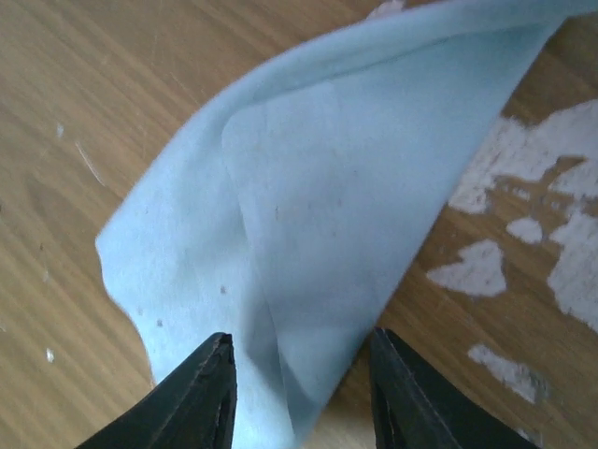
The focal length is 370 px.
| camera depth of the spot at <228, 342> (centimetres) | 9 |
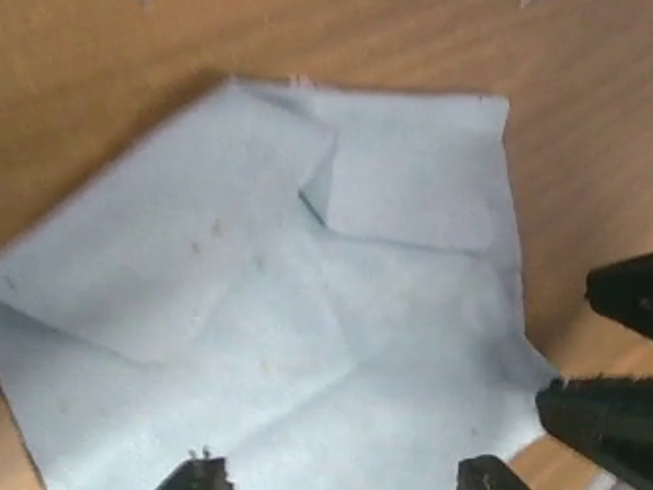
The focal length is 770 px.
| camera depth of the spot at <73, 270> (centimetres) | 13 |
